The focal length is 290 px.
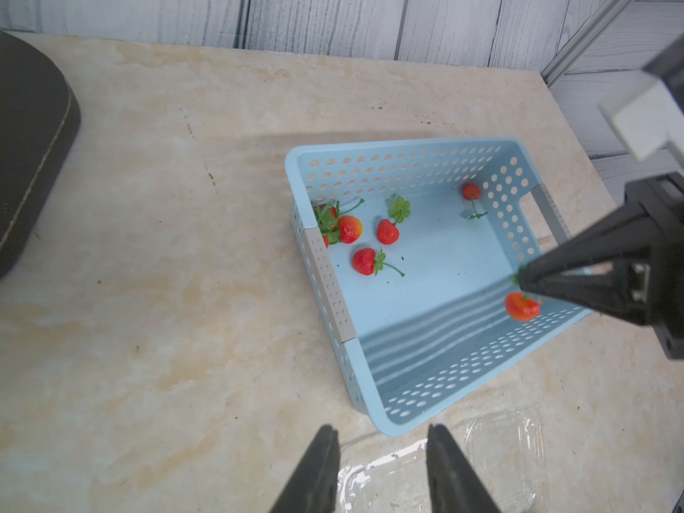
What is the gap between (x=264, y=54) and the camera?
0.356 m

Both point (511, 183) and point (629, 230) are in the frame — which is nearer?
point (629, 230)

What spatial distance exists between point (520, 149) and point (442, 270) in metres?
0.161

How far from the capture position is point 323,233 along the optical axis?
279mm

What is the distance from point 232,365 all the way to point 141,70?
274mm

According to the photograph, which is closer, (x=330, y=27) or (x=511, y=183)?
(x=511, y=183)

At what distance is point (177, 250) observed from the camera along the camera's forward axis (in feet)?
0.826

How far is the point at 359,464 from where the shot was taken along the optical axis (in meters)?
0.234

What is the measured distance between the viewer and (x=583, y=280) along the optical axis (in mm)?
171

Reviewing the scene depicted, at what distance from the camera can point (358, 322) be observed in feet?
0.897

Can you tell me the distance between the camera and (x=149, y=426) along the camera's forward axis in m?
0.207

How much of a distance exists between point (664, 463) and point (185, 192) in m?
0.661

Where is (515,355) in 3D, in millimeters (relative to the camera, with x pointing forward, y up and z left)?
(220, -76, -143)

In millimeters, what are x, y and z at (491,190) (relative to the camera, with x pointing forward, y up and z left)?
(360, 80, -197)

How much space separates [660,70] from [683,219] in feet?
0.256

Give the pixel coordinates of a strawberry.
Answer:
(522, 307)

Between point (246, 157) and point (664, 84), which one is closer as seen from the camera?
point (664, 84)

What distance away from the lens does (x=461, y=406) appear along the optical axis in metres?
0.277
